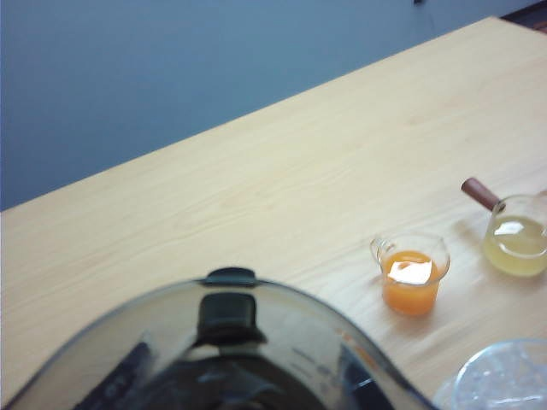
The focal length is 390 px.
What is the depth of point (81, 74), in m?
1.37
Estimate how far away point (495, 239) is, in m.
0.38
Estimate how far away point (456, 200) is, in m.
0.46
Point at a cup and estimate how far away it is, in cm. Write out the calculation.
Position in the image: (413, 260)
Edge pixels: (382, 277), (448, 268)
Size in pixels = sqrt((448 - 382)^2 + (277 - 268)^2) = 67 px
True size ≈ 5.7 cm
Distance from the camera = focal length * true size / size in pixels = 390 * 5.7 / 67 = 33.2 cm
